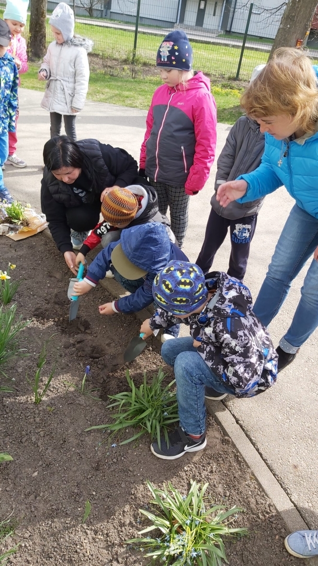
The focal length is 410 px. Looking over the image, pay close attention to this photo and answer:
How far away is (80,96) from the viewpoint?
14.3ft

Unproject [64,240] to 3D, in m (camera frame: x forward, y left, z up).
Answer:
(2.90, 0.67, 0.30)

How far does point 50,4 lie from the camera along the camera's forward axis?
24.9 metres

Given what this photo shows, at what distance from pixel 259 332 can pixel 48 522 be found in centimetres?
118

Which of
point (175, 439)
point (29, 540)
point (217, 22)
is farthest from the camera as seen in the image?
point (217, 22)

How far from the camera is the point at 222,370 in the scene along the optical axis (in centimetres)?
169

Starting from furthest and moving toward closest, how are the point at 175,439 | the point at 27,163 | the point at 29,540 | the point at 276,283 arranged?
the point at 27,163
the point at 276,283
the point at 175,439
the point at 29,540

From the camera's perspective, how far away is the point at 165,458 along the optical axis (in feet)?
6.42

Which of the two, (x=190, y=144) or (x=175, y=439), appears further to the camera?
(x=190, y=144)

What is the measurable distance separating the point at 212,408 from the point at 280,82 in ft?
5.22

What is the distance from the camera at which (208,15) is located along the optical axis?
2917 centimetres

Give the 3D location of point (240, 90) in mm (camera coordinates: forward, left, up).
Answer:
(11047, -2189, 5174)

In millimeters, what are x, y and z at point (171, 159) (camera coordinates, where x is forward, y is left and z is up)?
(2969, -89, 891)

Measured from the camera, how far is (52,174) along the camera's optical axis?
2.76 meters

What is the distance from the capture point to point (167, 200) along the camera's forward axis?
130 inches

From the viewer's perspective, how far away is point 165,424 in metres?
2.11

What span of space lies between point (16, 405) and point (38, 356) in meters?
0.34

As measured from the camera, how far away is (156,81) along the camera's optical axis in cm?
1084

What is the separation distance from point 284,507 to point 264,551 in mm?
208

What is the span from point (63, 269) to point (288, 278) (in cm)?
165

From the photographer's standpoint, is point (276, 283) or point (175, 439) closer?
point (175, 439)

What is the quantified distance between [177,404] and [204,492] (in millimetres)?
424

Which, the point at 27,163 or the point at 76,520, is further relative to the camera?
the point at 27,163
